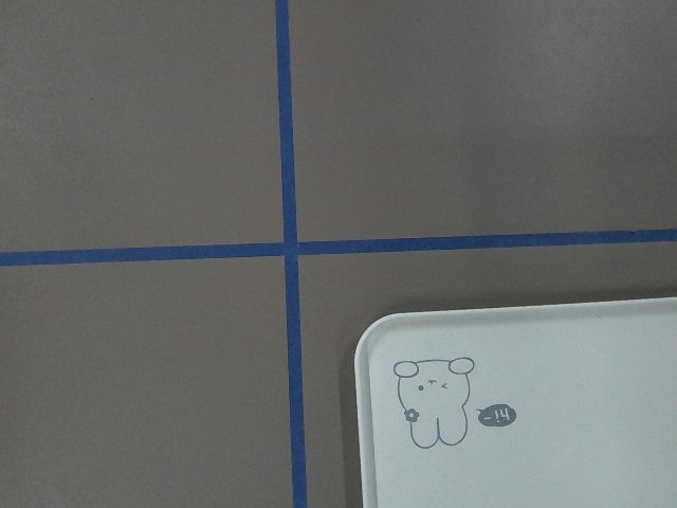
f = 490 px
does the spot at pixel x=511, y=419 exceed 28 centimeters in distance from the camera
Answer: Yes
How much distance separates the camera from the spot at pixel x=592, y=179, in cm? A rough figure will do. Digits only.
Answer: 38
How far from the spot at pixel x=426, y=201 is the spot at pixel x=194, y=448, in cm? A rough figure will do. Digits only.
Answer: 25
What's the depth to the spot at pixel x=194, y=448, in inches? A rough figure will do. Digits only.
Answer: 14
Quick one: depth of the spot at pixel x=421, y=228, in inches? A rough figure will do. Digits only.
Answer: 15
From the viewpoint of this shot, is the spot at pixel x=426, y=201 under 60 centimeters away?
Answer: Yes
